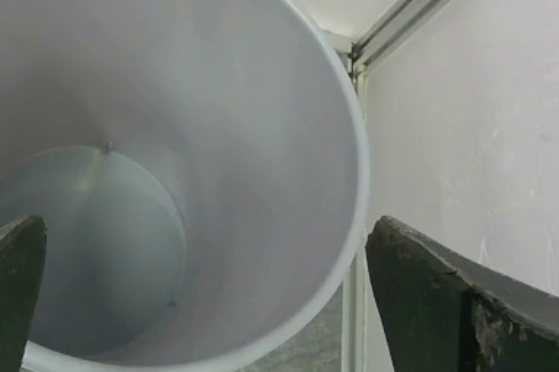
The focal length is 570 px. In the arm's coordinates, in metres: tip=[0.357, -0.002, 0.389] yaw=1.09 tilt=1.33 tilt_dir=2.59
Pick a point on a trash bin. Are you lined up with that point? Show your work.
Trash bin: pixel (95, 75)
Going straight down, the gripper lands at: (68, 364)
Gap right in the image ~ -0.011 m (measured parallel to the ground, though from here the point appears right of the landing spot)
Gap up in the image ~ 0.190 m
Image right, in the arm's axes = (cos(yaw), sin(yaw)) = (cos(1.09), sin(1.09)) = (0.462, 0.887)
Image up, in the arm's axes = (-sin(yaw), cos(yaw)) = (-0.887, 0.462)
Move = gap right * image right + gap up * image up = -0.011 * (0.462, 0.887) + 0.190 * (-0.887, 0.462) = (-0.174, 0.078) m
New position = tip + move = (0.357, -0.002) + (-0.174, 0.078) = (0.183, 0.076) m
Length of the move = sqrt((-0.174)**2 + 0.078**2) = 0.191 m
Lined up (within 0.02 m)? 0.191 >= 0.02, so no
